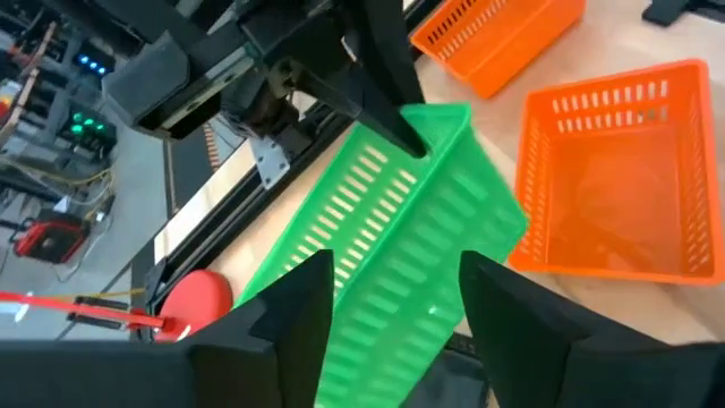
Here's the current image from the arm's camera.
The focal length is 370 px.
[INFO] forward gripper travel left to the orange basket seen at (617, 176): 0.18 m
